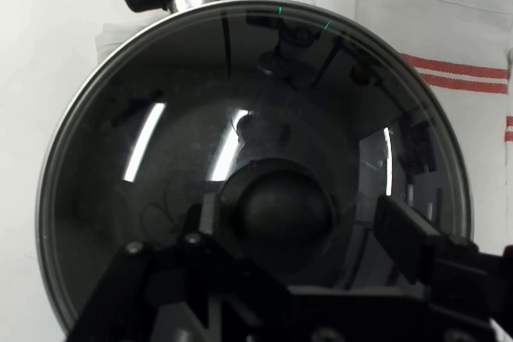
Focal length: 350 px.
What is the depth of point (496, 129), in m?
0.335
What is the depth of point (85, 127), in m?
0.219
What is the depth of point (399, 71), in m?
0.219
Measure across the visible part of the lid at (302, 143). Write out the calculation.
Real size ~ 24.2 cm
Edge pixels: (42, 179), (448, 123)
Size in pixels = sqrt((448 - 42)**2 + (179 - 123)**2) = 410 px
